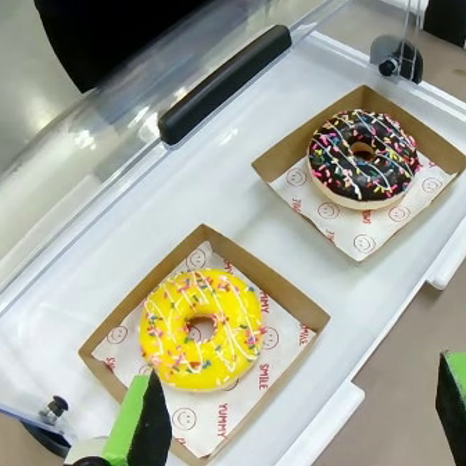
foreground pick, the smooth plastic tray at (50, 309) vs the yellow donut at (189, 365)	the yellow donut
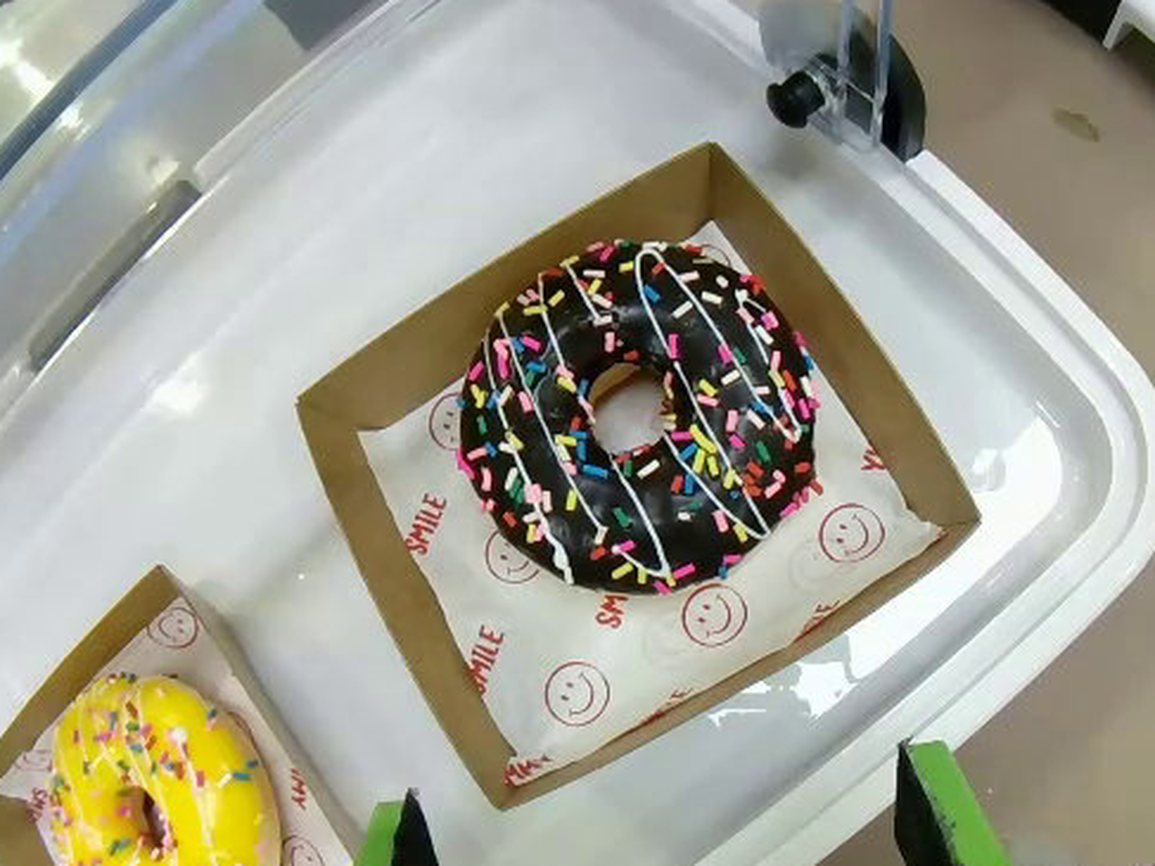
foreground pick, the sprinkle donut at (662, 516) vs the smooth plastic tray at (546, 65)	the sprinkle donut
